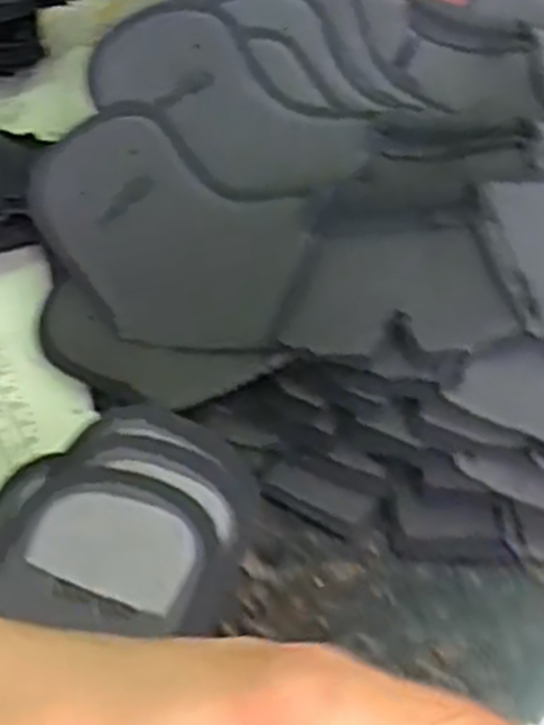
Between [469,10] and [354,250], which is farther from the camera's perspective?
[469,10]

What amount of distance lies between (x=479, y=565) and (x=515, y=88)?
248 millimetres

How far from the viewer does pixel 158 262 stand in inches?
16.67

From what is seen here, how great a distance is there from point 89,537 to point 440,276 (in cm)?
16.1

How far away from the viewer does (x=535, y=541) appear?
351 mm

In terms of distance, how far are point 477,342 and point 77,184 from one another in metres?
0.209

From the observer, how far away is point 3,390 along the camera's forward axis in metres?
0.438

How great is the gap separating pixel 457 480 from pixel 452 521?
0.015 metres

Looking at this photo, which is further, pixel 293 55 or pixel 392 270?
pixel 293 55

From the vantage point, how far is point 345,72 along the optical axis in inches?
17.77

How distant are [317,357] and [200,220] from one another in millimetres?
98

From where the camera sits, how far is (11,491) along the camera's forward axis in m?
0.376

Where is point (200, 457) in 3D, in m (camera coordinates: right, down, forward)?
(-0.027, 0.036, 0.371)

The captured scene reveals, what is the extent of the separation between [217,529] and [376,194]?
0.488ft

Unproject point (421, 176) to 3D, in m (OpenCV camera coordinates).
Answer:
(0.062, -0.077, 0.388)

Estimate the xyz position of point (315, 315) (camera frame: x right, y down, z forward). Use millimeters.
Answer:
(17, -18, 366)

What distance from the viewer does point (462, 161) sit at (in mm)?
386

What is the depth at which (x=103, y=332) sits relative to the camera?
1.393 feet

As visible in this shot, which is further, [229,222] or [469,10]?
[469,10]

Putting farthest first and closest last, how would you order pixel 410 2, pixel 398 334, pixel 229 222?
pixel 410 2 > pixel 229 222 > pixel 398 334

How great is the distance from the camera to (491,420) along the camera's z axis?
337 mm

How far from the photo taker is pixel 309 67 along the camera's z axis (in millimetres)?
449

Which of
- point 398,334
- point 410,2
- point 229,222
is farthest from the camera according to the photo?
point 410,2
